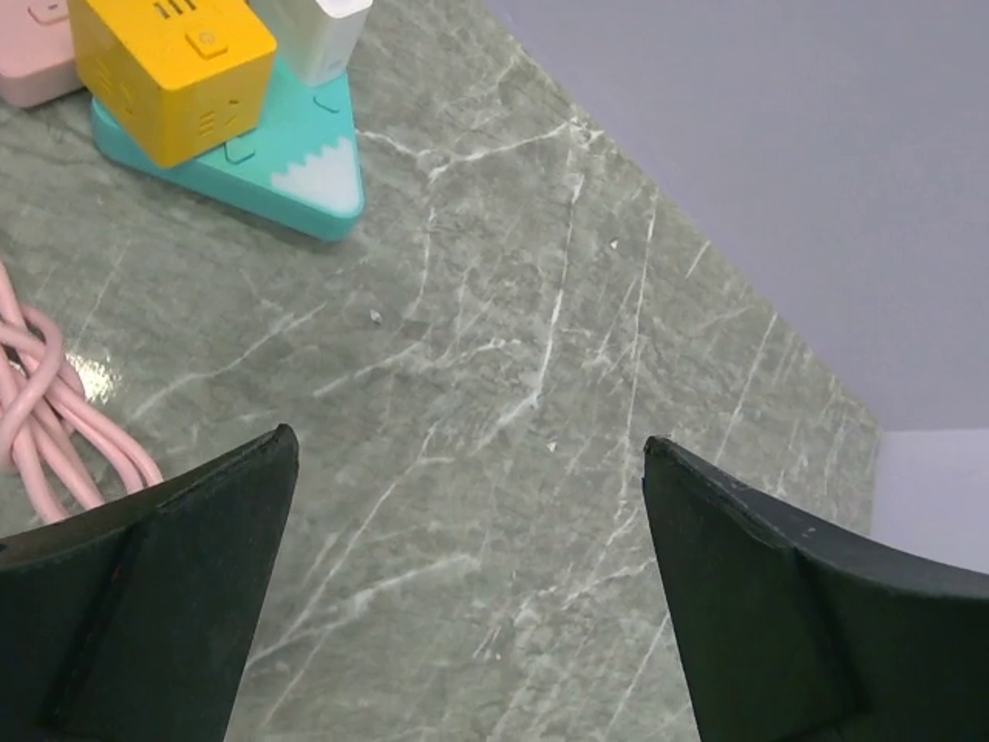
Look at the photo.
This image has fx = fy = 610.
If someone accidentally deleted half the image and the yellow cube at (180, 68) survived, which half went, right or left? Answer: right
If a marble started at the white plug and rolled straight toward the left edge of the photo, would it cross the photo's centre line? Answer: no
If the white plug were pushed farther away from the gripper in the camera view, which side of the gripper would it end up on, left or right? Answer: left
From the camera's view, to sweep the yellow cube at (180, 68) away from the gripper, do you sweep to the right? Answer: no
